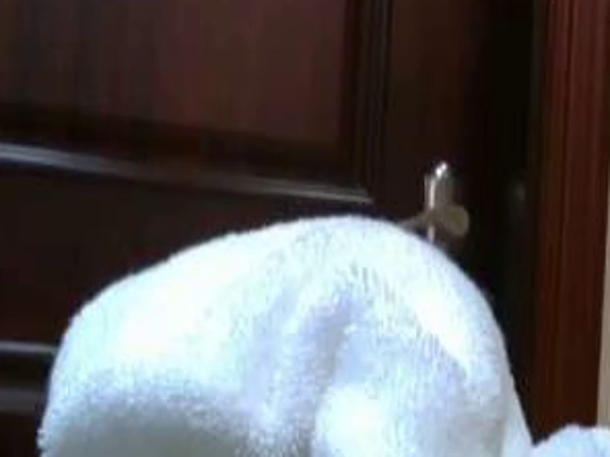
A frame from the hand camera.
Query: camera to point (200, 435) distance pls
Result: 19.4 centimeters.
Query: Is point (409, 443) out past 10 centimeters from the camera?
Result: Yep.
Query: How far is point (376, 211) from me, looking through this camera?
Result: 69.2 centimeters.
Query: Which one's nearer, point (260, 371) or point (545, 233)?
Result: Point (260, 371).
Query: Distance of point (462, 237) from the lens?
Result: 66.6 centimeters.
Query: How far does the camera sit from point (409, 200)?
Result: 70.0 centimeters.
